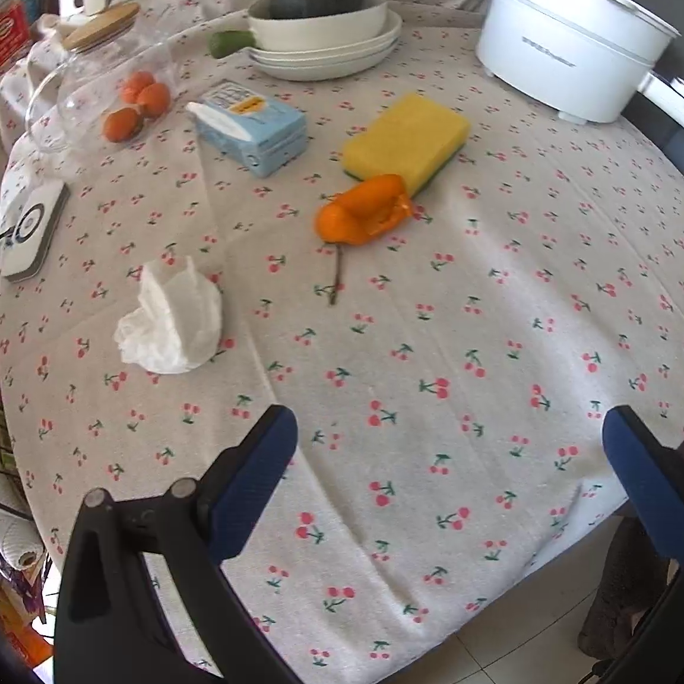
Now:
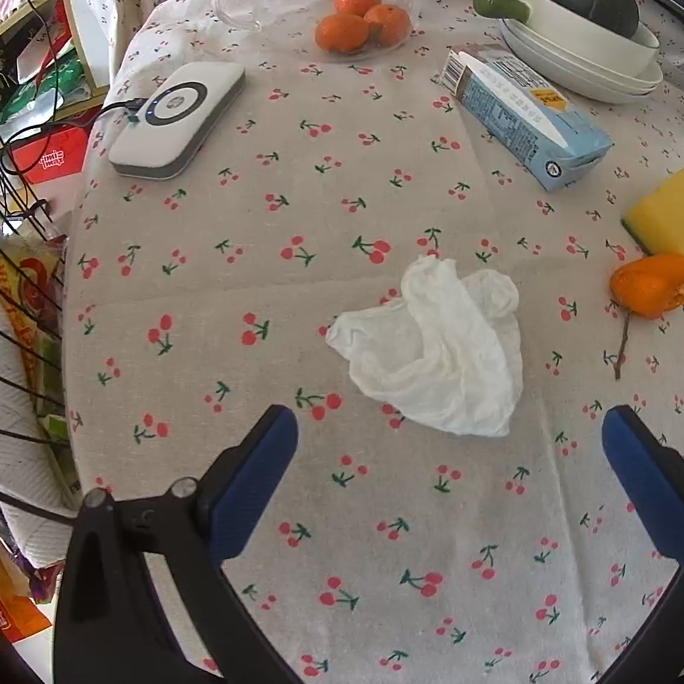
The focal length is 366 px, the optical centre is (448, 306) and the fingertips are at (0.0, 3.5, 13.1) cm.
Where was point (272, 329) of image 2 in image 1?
[91, 343]
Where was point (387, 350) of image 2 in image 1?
[139, 332]
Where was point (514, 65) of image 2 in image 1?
[228, 92]
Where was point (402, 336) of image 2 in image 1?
[144, 321]
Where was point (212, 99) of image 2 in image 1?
[47, 212]
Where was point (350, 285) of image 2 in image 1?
[126, 301]
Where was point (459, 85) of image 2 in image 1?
[197, 127]
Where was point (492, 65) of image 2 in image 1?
[207, 102]
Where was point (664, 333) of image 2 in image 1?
[396, 251]
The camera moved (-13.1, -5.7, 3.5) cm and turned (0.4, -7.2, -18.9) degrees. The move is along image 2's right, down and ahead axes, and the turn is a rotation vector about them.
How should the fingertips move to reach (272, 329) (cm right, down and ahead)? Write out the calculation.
In image 1: (91, 343)
Lens distortion: too large to triangulate
Depth by eye ≈ 13.9 cm
Right of the camera ≈ -7.3 cm
Down from the camera ≈ 1.0 cm
From the fingertips = (right, down, depth) − fingertips = (-7.3, 1.0, 13.9) − (0.0, 3.5, 13.1) = (-7.3, -2.5, 0.8) cm
Between the fingers? no
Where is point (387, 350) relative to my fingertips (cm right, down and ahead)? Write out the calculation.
In image 1: (139, 332)
Lens distortion: too large to triangulate
Depth by eye ≈ 14.2 cm
Right of the camera = (x − centre x) × depth / focal length = (387 − 448) × 14.2 / 366 = -2.4 cm
Down from the camera = (y − centre y) × depth / focal length = (350 − 306) × 14.2 / 366 = 1.7 cm
From the fingertips = (right, down, depth) − fingertips = (-2.4, 1.7, 14.2) − (0.0, 3.5, 13.1) = (-2.4, -1.8, 1.1) cm
Between the fingers? no
